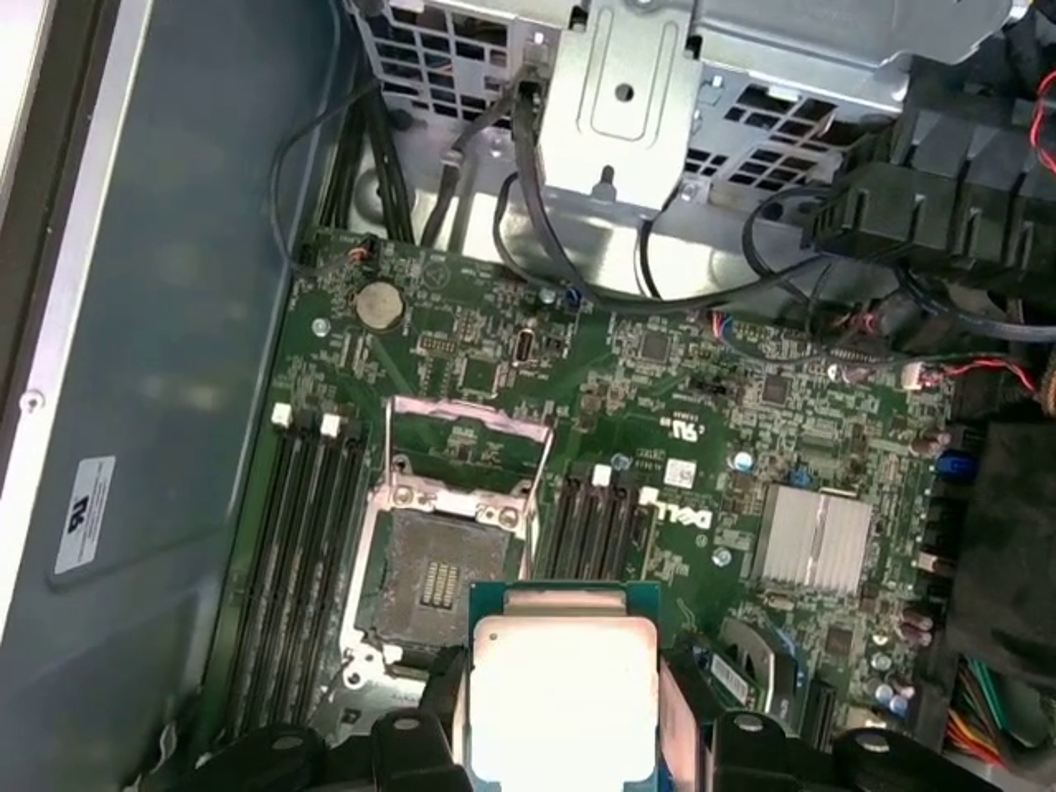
Question: If a radar at the camera scanned the scene, which of the socket or the cpu would give the shorter echo delay?
Answer: the cpu

Question: If a robot misplaced the ribbed silver heatsink onto the socket's location, which direction in the image fixes it, right or left?
Answer: right

Question: A card covers exactly one half of the image, right or left. Which half must it be if the ribbed silver heatsink is showing?
Answer: left

Question: If you set aside whichever of the cpu and the socket is farther from the camera, is the cpu what remains?
Answer: yes

